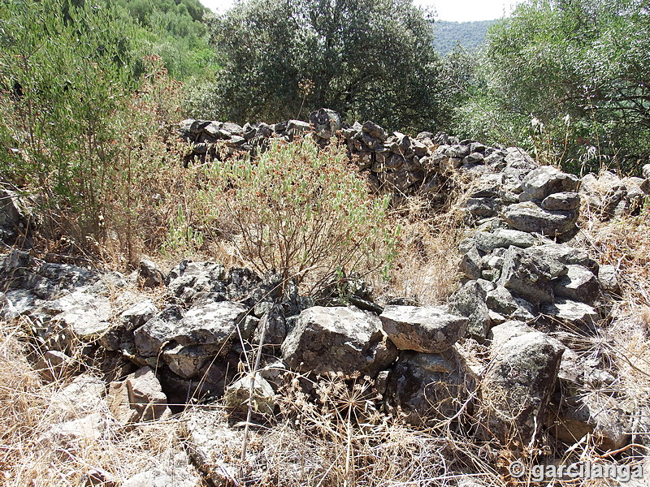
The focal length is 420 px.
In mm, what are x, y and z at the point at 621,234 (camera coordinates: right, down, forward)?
(2689, -85, 3760)

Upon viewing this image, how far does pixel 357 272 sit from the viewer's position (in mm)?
3320

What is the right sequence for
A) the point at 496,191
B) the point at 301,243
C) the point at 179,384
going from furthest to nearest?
the point at 496,191 → the point at 301,243 → the point at 179,384

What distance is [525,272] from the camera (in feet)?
9.63

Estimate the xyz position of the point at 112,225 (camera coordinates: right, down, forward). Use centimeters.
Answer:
(-201, -17, 393)

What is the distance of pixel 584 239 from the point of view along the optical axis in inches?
150

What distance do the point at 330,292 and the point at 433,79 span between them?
10.5 metres

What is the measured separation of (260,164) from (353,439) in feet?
6.67

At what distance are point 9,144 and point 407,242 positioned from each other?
3.76 meters

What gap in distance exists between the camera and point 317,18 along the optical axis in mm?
11742

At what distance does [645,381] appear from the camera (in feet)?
7.84

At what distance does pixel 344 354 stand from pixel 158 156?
329cm

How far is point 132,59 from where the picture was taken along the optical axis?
4.10 meters

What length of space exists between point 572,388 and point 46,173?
4366 mm

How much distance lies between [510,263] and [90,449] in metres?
2.83

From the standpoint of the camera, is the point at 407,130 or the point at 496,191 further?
the point at 407,130

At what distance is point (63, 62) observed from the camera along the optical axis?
3508mm

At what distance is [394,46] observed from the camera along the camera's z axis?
38.1 ft

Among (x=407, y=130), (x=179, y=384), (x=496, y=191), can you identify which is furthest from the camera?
(x=407, y=130)

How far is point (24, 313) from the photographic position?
2707 mm

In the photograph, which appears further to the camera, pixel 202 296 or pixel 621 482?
pixel 202 296

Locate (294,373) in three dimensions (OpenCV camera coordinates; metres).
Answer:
(-0.17, 0.72, 2.30)

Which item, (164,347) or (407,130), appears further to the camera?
(407,130)
